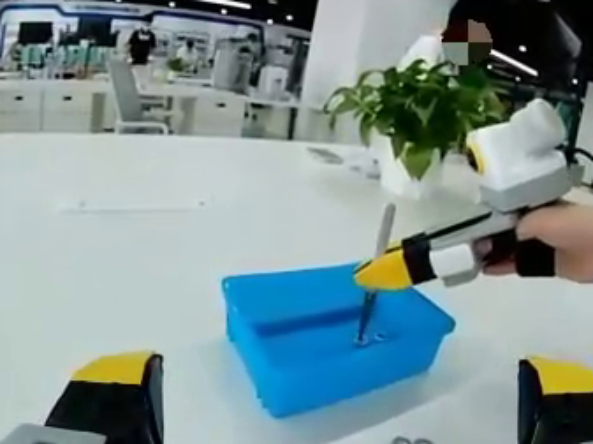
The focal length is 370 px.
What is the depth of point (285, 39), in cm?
497.6
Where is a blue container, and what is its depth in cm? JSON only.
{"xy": [291, 319], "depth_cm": 33.0}
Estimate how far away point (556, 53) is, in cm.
175.0
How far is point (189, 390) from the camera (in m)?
0.226
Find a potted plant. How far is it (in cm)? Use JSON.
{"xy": [416, 110], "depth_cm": 70.0}
